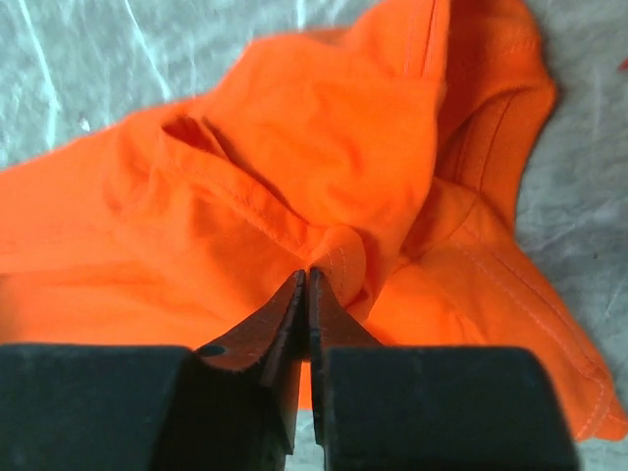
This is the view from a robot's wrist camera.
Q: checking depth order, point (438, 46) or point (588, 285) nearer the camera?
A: point (438, 46)
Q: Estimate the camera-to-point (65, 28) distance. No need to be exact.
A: 11 inches
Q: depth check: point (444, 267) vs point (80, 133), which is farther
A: point (80, 133)
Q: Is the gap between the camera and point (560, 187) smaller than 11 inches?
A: yes
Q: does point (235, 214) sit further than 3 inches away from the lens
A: yes
